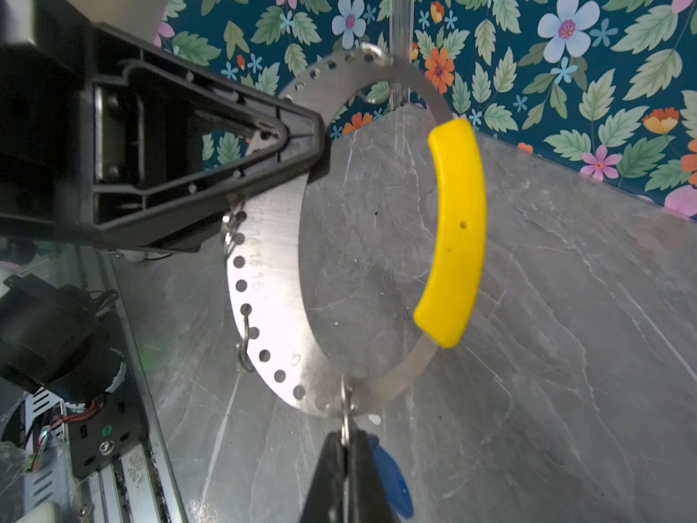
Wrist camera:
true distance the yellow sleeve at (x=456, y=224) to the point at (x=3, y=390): 0.562 m.
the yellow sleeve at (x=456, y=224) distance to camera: 0.116 m.
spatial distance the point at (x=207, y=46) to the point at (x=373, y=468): 0.672 m.
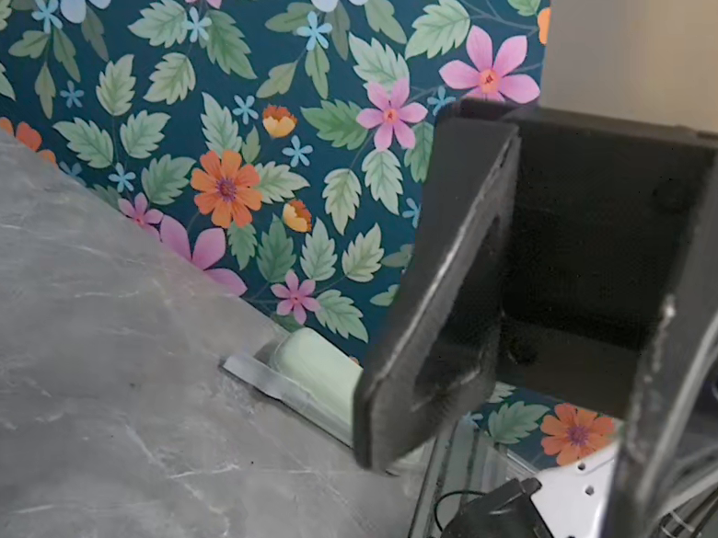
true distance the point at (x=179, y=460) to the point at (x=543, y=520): 0.281 m.
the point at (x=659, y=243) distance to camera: 0.138 m.
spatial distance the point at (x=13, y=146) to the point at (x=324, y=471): 0.472 m.
